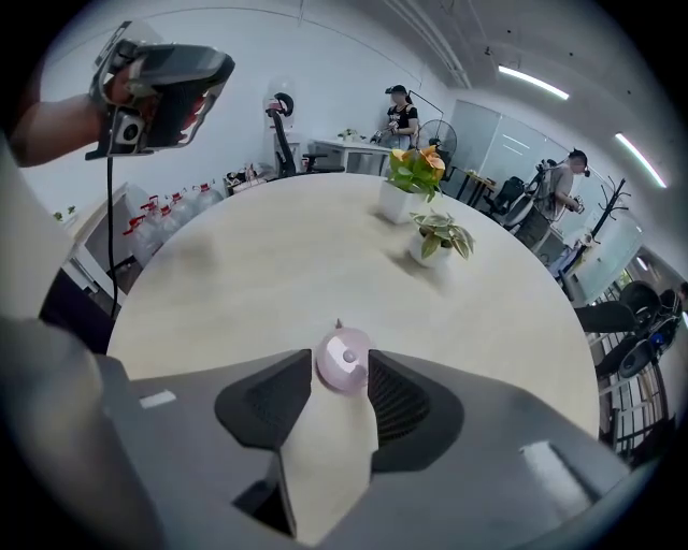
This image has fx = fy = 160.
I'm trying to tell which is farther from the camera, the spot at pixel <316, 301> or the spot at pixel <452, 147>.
the spot at pixel <452, 147>
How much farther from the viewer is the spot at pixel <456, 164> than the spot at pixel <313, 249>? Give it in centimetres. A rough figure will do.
~278 cm
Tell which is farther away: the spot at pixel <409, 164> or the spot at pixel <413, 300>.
the spot at pixel <409, 164>
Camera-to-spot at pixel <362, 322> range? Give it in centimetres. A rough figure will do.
~15 cm
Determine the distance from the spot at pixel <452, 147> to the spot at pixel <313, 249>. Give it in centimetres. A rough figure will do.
~469 cm
